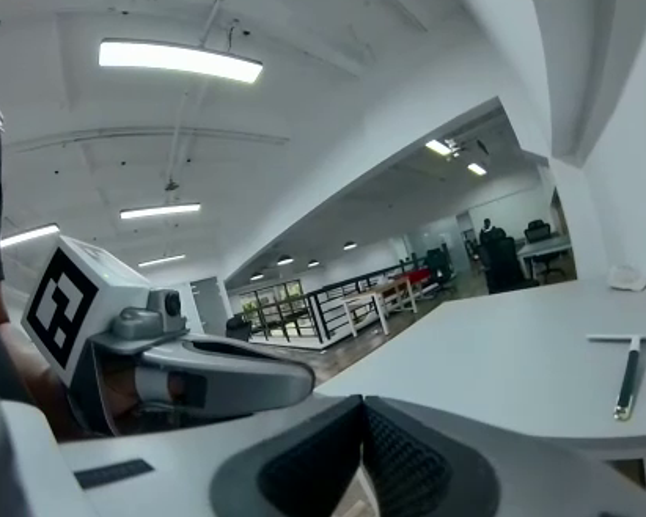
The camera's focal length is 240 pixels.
<question>Which one is deeper in the image, the table near (505,348) or pixel (214,275)?</question>
<answer>pixel (214,275)</answer>
<question>Distance of pixel (346,176) from camera < 2 meters? Write 1 for yes and 0 for no.</question>
<answer>0</answer>
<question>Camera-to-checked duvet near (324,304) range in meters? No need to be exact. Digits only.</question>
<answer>Checked duvet not visible.</answer>
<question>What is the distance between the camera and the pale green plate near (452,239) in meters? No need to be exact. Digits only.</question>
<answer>Not in this picture.</answer>
